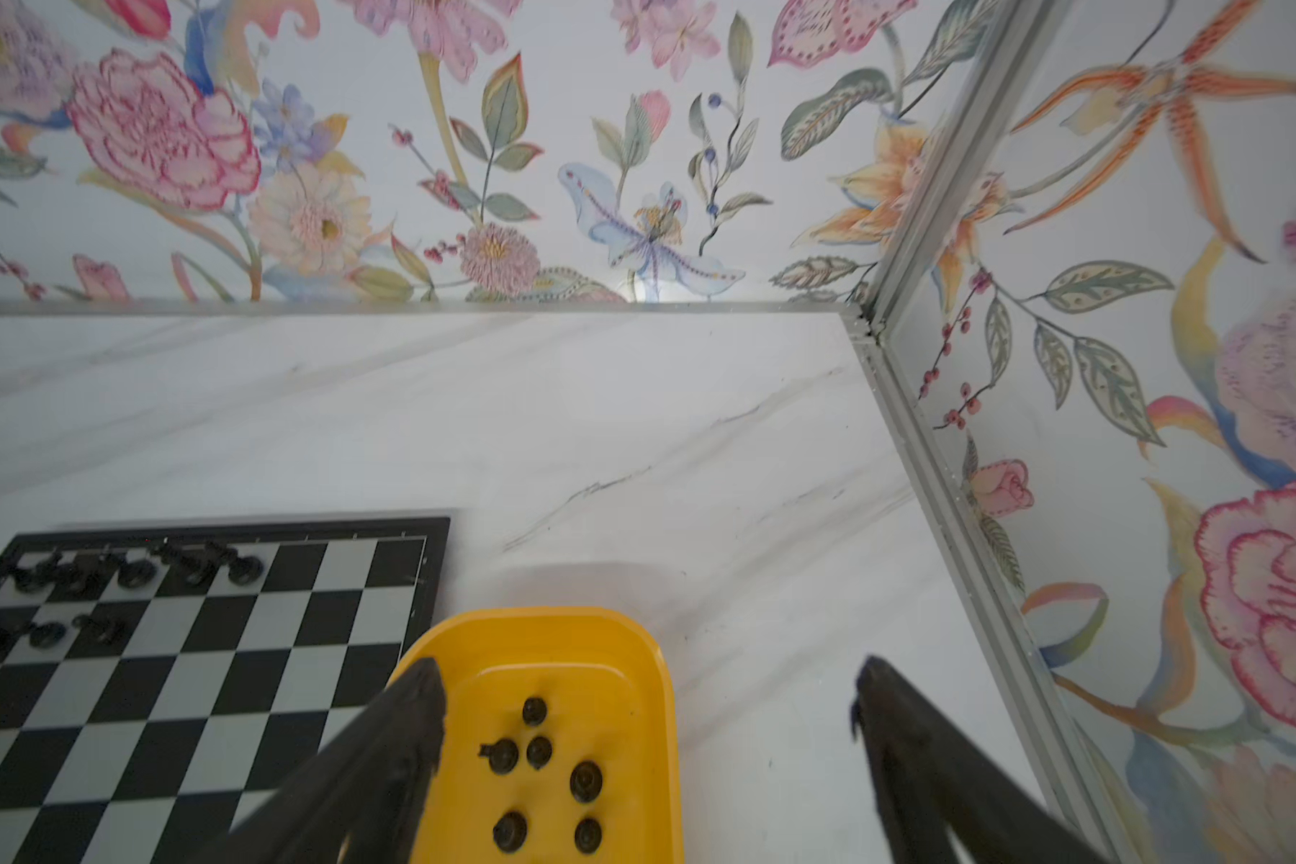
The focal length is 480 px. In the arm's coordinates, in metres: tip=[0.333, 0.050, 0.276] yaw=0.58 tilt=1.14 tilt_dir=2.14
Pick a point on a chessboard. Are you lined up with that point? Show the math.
Chessboard: pixel (181, 655)
Spot straight below the gripper: (630, 780)
Gap right in the picture: about -0.293 m
Gap up in the picture: about 0.062 m
Picture right, in the arm's axes = (cos(yaw), sin(yaw)) = (cos(0.58), sin(0.58)) = (0.836, 0.548)
Picture up, in the arm's axes = (-sin(yaw), cos(yaw)) = (-0.548, 0.836)
Move = gap right * picture right + gap up * picture up = -0.293 * (0.836, 0.548) + 0.062 * (-0.548, 0.836) = (-0.279, -0.109) m
Goal = tip + move = (0.333, 0.050) + (-0.279, -0.109) = (0.054, -0.059) m
Distance to move = sqrt((-0.279)^2 + (-0.109)^2) = 0.300 m
Lined up (within 0.02 m)? 0.300 >= 0.02, so no
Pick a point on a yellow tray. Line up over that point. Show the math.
Yellow tray: pixel (579, 658)
Spot straight below the gripper: (630, 780)
Gap right in the picture: about -0.036 m
Gap up in the picture: about 0.064 m
Picture right, in the arm's axes = (cos(yaw), sin(yaw)) = (cos(0.58), sin(0.58)) = (0.836, 0.548)
Picture up, in the arm's axes = (-sin(yaw), cos(yaw)) = (-0.548, 0.836)
Move = gap right * picture right + gap up * picture up = -0.036 * (0.836, 0.548) + 0.064 * (-0.548, 0.836) = (-0.065, 0.034) m
Goal = tip + move = (0.333, 0.050) + (-0.065, 0.034) = (0.268, 0.084) m
Distance to move = sqrt((-0.065)^2 + 0.034^2) = 0.073 m
Lined up before moving (within 0.02 m)? 0.073 >= 0.02, so no
